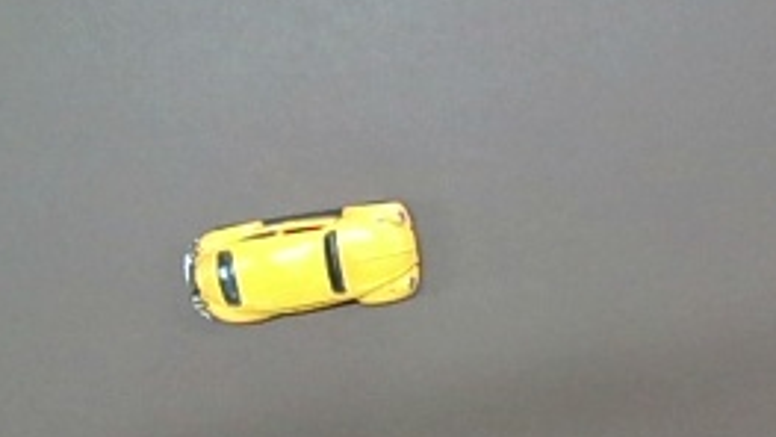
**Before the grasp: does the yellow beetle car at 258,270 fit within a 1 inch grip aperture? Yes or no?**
No.

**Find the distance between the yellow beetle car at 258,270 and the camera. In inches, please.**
20.7 inches.

